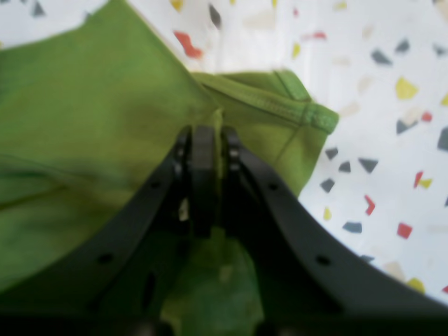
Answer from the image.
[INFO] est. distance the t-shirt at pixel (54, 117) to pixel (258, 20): 12.1 cm
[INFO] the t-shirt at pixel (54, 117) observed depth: 13.2 cm
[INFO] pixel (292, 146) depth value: 13.0 cm
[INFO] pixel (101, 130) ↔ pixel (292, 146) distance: 9.9 cm
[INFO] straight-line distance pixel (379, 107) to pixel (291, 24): 6.5 cm
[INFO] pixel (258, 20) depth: 13.8 cm
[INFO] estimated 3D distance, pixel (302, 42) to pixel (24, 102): 15.3 cm
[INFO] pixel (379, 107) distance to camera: 14.0 cm
